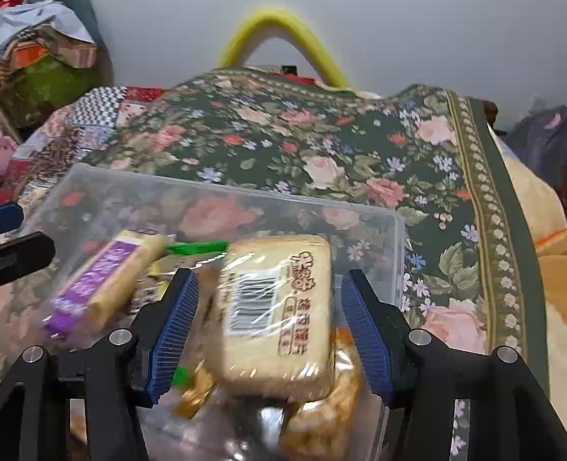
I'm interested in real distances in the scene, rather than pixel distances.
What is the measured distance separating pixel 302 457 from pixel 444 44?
1.386 metres

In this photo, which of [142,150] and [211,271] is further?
[142,150]

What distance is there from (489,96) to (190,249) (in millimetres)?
1490

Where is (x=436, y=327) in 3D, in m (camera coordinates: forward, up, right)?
(0.200, -0.072, 0.111)

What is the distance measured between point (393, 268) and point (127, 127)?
467mm

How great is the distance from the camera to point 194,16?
1.092 m

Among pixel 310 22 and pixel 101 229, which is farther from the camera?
pixel 310 22

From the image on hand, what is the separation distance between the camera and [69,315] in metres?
0.156

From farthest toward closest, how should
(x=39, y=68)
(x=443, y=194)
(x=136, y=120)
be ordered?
1. (x=39, y=68)
2. (x=136, y=120)
3. (x=443, y=194)

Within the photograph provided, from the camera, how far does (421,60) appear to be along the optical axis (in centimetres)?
108.0

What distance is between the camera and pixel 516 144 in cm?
97.9

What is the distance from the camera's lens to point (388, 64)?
44.51 inches

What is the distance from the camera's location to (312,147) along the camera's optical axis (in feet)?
1.168

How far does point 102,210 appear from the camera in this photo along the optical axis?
0.254 meters

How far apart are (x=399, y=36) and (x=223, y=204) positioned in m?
1.226

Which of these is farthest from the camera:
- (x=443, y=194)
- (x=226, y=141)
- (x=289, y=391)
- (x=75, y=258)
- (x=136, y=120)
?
(x=136, y=120)

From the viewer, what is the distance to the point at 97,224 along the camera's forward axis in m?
0.253

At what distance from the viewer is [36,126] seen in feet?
3.719

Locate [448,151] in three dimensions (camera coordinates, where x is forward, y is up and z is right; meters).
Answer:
(0.340, 0.093, 0.206)

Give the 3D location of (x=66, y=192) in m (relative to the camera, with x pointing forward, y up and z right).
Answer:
(0.208, 0.027, -0.176)

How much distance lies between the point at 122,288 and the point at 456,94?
0.504m

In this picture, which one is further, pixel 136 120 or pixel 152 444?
pixel 136 120

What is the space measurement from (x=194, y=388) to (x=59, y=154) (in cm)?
91.1
